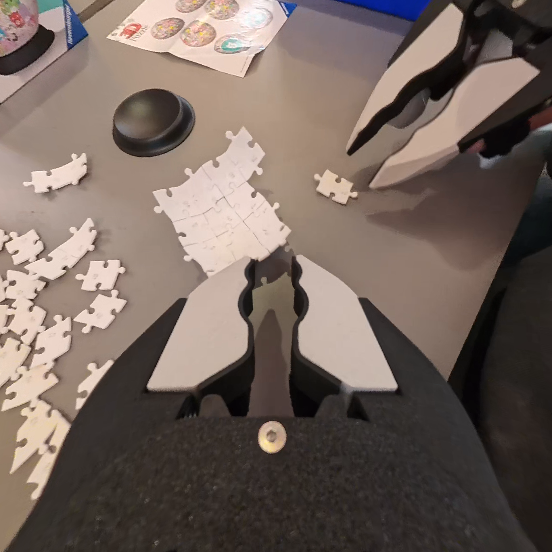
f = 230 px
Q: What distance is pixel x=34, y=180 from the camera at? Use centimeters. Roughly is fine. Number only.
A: 23
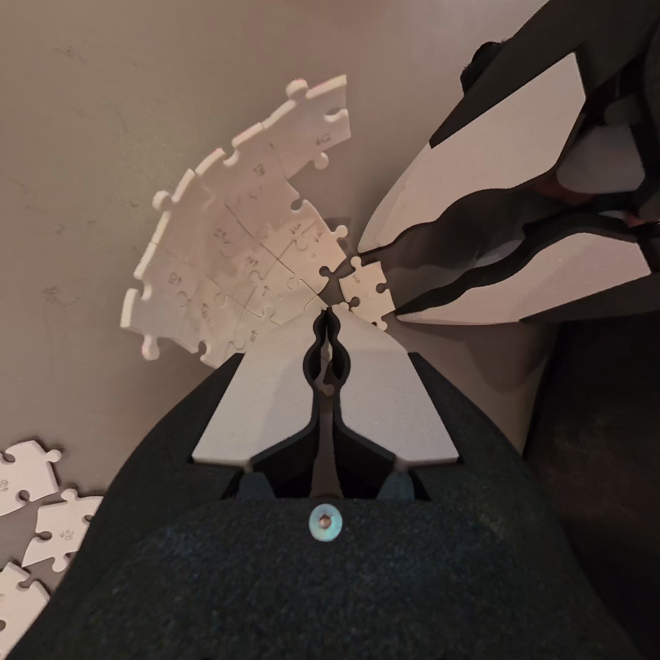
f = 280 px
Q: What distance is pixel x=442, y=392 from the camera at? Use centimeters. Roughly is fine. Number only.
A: 8
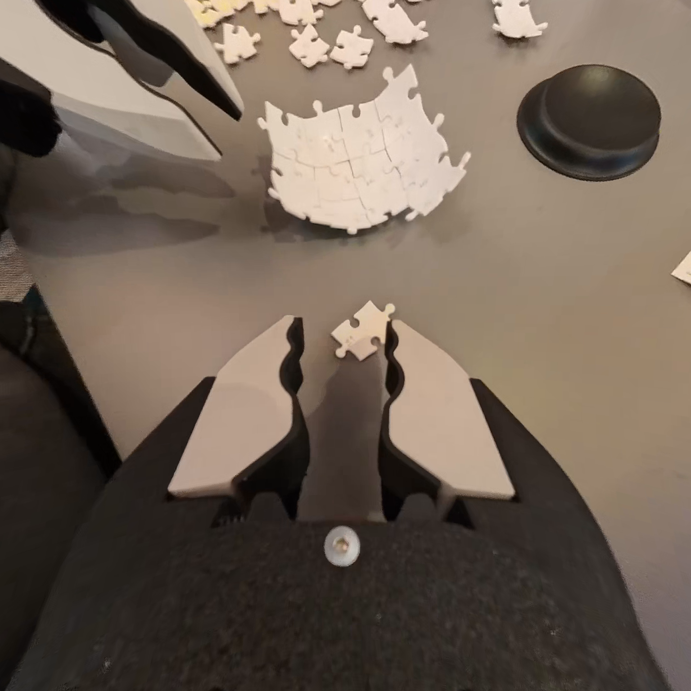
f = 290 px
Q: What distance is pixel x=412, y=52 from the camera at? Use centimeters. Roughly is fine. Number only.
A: 22
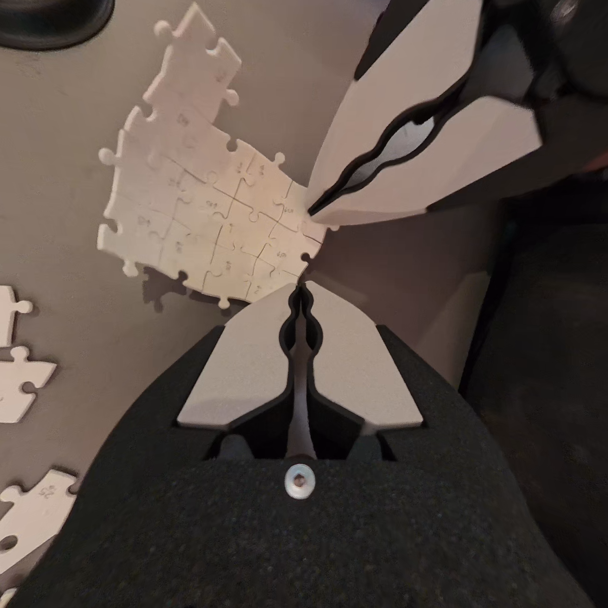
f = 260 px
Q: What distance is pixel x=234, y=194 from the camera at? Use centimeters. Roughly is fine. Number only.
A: 14
